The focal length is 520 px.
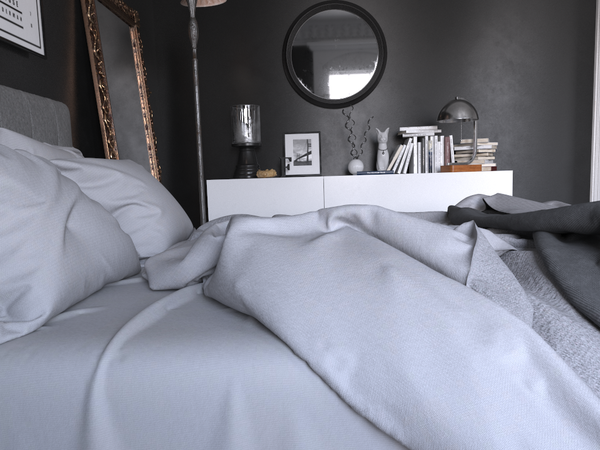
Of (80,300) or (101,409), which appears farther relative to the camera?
(80,300)

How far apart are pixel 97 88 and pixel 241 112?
57.1 inches

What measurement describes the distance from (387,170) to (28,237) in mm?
3495

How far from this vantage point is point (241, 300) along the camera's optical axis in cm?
109

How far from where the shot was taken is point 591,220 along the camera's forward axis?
45.7 inches

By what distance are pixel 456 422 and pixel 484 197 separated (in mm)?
1781

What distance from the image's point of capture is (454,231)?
46.4 inches

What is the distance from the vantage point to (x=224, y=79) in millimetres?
4658

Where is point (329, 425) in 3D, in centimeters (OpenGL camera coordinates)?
(5, -35, -96)

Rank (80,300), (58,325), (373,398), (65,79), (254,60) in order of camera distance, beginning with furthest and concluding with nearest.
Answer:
(254,60)
(65,79)
(80,300)
(58,325)
(373,398)

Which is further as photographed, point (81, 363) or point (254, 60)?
point (254, 60)

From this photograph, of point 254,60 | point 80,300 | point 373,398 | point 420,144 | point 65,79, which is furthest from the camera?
point 254,60

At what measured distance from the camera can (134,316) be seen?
1.12 m

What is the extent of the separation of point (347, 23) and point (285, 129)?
1.06 m

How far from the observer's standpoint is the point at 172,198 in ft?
7.24

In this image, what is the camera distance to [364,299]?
101cm

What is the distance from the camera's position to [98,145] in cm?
335

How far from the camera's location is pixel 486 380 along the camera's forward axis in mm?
872

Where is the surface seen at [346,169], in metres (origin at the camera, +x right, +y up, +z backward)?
(0.42, 0.60, -4.72)

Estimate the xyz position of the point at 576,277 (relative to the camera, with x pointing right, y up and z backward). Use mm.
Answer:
(559, -85, -1051)

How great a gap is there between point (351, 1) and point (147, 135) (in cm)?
213

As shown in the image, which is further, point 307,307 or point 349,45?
point 349,45

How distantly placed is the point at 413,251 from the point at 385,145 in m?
3.33
